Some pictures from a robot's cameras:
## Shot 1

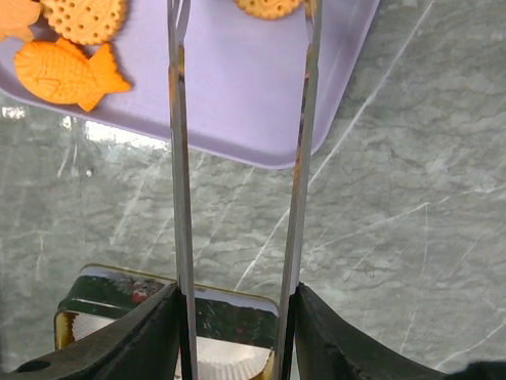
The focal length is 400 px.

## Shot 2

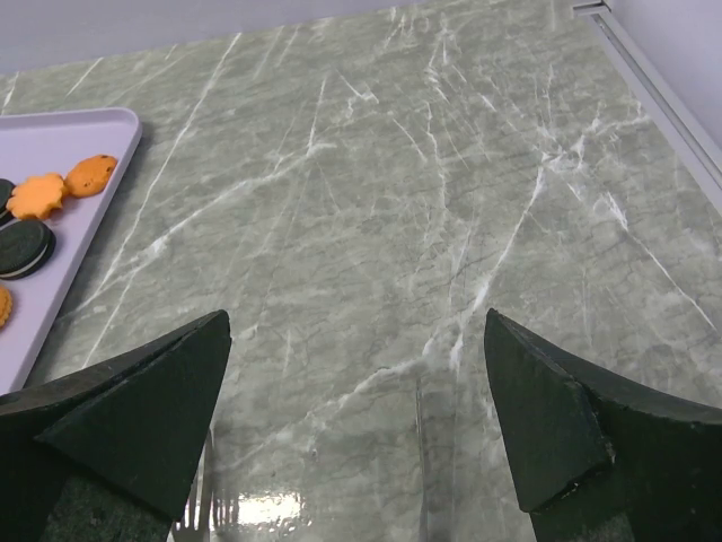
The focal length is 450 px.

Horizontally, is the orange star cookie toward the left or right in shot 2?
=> Left
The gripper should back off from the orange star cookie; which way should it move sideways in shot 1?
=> Right
